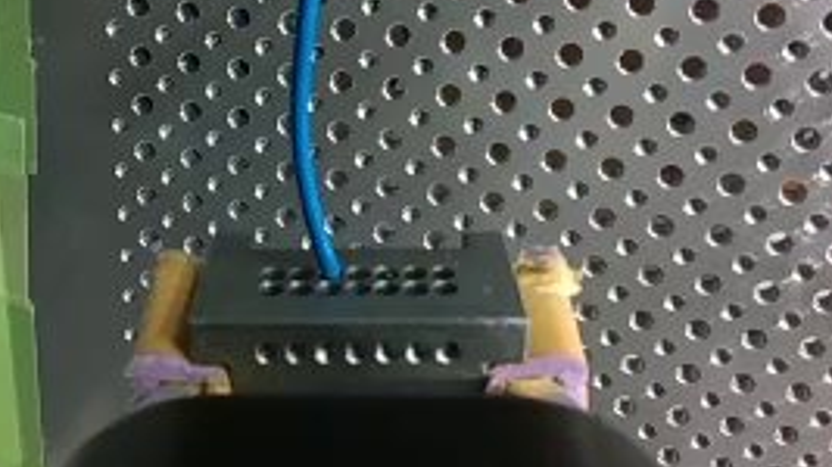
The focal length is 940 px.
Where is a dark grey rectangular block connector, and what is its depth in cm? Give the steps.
Position in the image: (403, 328)
Edge pixels: (191, 312), (525, 312)
Size in pixels = 525 - 191 = 334 px
Physical size ≈ 3.9 cm
Depth = focal length · physical size / size in pixels = 940 · 3.9 / 334 = 11.0 cm
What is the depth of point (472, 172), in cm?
34.7
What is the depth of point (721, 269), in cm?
33.7
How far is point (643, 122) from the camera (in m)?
0.322
